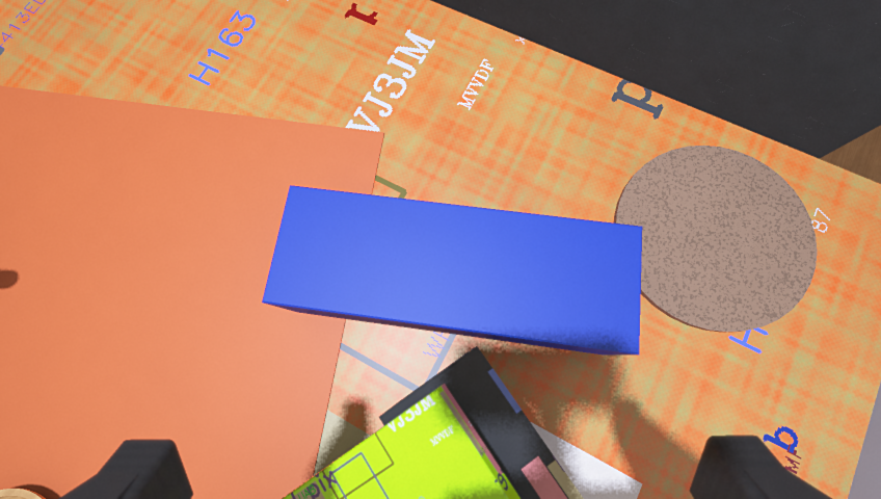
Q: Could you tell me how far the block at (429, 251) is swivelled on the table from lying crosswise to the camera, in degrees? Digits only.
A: 8
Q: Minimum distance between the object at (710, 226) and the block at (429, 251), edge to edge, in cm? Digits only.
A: 0.4
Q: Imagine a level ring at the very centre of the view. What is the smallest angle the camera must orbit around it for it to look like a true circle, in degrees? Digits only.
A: 14
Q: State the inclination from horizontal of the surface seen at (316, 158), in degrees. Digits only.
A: 0
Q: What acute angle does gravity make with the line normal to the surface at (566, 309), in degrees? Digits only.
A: 0
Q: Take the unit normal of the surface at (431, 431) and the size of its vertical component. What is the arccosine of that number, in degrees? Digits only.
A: 20
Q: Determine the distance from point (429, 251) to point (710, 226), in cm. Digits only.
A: 15.4
